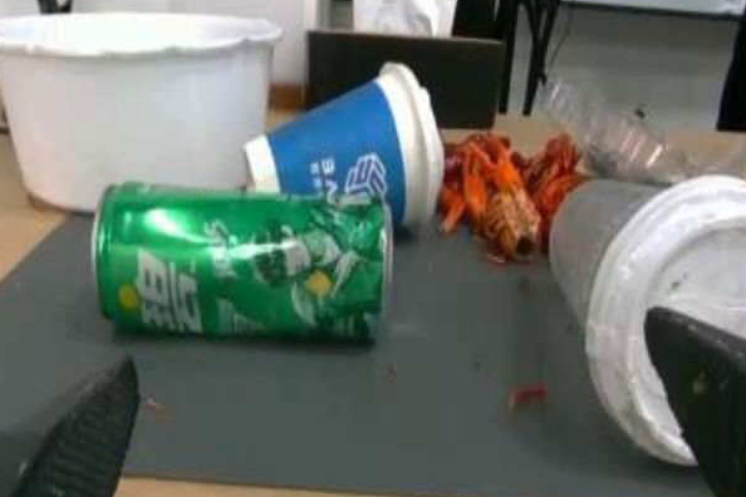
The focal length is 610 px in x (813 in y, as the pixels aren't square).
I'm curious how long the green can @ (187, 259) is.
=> 141 mm.
